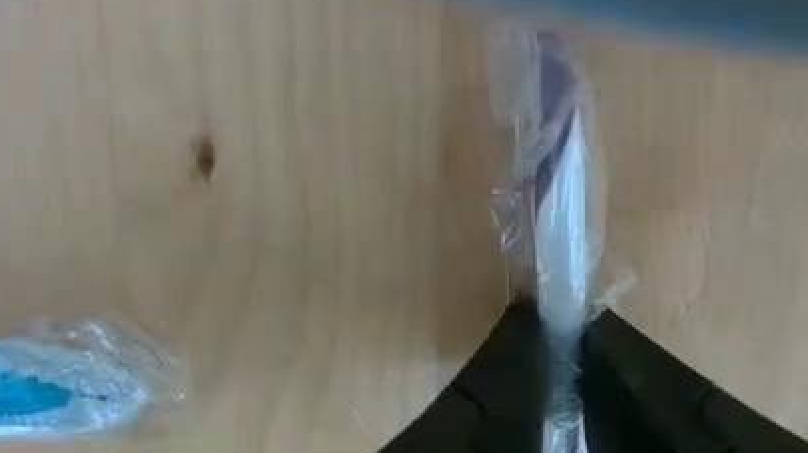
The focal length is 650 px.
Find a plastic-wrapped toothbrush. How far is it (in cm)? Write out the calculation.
Position in the image: (70, 380)
Edges: (15, 338), (17, 438)
Size in the image = sqrt((17 - 15)^2 + (438 - 338)^2) = 100 px
Actual size: about 1.4 cm
Distance from the camera = focal length * actual size / size in the image = 650 * 1.4 / 100 = 9.1 cm
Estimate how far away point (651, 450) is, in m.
0.07
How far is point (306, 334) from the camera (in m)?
0.10
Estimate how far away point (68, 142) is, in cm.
8.5
